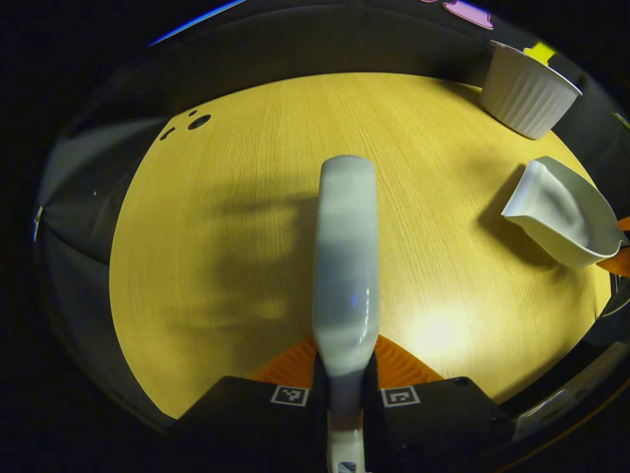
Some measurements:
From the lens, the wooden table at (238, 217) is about 0.204 metres away.
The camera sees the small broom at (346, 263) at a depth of 0.106 metres.
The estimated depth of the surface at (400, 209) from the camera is 0.180 metres.
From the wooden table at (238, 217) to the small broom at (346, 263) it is 0.141 metres.
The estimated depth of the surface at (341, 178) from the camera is 0.124 metres.
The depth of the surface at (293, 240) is 0.187 metres.
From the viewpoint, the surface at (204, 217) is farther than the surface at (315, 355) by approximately 0.105 metres.
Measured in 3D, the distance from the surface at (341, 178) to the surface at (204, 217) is 0.162 metres.
